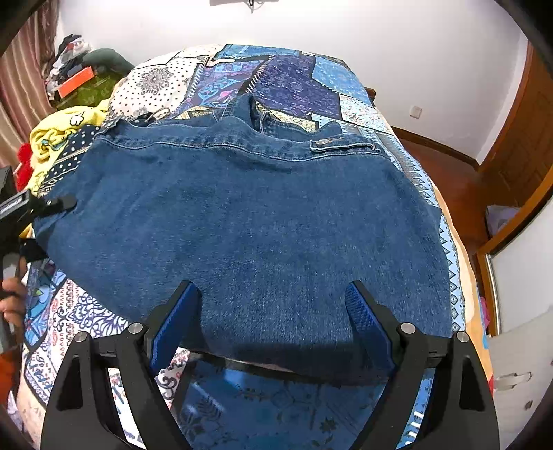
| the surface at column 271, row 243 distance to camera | 145 mm |
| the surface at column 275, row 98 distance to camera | 386 mm |
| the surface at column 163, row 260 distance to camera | 134 mm |
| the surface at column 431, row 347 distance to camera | 56 mm |
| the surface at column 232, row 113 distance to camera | 248 mm |
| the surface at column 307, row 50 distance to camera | 955 mm |
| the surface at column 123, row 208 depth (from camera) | 162 mm |
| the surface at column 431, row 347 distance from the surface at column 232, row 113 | 299 mm |
